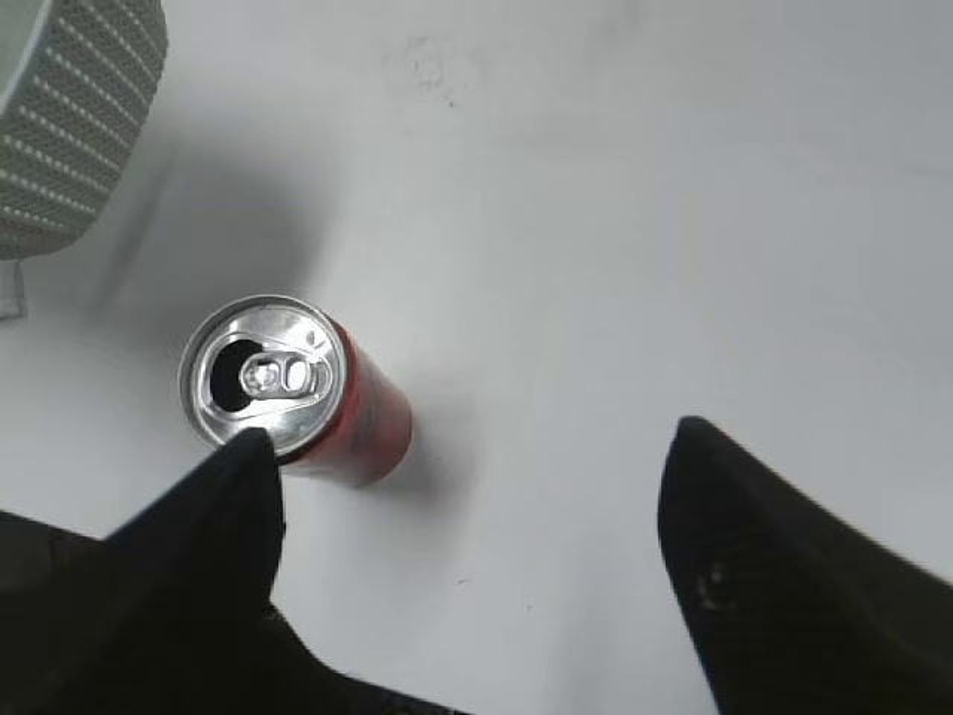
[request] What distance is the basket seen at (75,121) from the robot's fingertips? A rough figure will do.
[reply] 0.22 meters.
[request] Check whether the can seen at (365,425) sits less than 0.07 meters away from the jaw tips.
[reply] No.
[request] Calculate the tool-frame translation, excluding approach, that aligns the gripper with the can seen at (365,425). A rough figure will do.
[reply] Left 0.04 meters and down 0.07 meters.
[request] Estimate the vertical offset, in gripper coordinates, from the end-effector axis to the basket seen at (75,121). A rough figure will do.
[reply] Up 0.03 meters.
